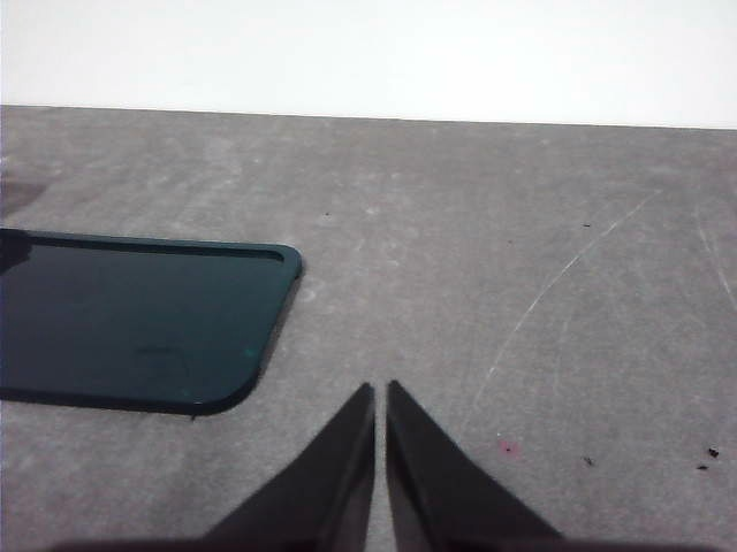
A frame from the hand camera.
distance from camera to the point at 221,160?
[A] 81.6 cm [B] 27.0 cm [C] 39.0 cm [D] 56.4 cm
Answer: [D] 56.4 cm
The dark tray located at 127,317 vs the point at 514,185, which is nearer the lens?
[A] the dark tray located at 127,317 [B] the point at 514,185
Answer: [A] the dark tray located at 127,317
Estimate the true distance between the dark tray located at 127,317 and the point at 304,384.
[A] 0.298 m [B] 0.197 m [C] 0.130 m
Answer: [C] 0.130 m
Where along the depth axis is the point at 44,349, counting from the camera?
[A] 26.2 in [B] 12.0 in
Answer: [B] 12.0 in
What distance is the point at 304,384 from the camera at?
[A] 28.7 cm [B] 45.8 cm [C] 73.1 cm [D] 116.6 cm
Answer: [A] 28.7 cm
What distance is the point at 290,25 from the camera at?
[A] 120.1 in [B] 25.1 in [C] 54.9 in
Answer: [B] 25.1 in
